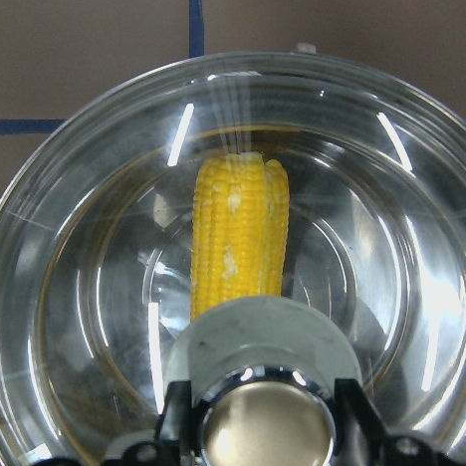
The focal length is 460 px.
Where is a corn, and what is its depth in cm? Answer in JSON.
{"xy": [238, 233], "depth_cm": 23.2}
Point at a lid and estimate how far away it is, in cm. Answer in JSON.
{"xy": [445, 249], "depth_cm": 22.4}
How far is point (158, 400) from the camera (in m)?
0.286
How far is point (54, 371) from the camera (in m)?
0.230
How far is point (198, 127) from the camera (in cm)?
20.1
